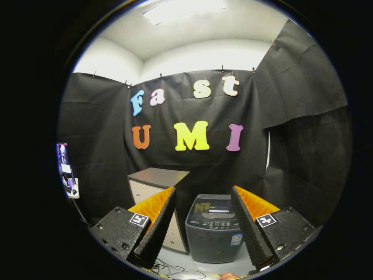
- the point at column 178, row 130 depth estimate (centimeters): 125.7
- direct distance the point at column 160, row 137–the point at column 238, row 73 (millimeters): 1144
